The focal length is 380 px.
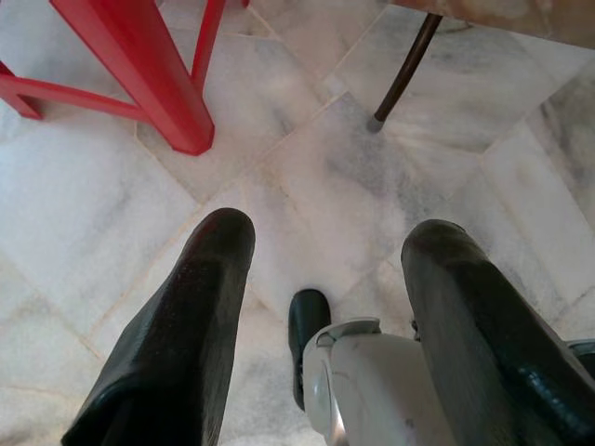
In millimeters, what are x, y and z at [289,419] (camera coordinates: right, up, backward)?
(-15, -328, -623)

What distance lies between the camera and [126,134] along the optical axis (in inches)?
25.83

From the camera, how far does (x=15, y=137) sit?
64.7 centimetres

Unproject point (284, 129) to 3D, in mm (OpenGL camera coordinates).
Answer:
(-26, 167, -677)

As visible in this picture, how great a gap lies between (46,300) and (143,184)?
250mm

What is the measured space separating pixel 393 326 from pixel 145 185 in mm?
494

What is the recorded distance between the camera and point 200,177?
2.154ft

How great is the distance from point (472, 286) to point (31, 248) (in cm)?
74.3

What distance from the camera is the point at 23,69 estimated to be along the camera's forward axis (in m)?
0.657

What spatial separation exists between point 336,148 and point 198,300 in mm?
638

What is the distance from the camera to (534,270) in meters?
0.679

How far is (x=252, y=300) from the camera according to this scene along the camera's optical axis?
640 millimetres

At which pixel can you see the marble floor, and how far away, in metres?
(297, 167), 0.671 metres

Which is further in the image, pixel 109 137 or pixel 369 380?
pixel 109 137

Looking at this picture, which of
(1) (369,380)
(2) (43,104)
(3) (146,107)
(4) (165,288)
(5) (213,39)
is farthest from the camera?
(2) (43,104)

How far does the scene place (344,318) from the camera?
2.132 ft

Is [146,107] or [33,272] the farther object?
[33,272]

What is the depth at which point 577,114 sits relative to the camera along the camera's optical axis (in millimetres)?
719
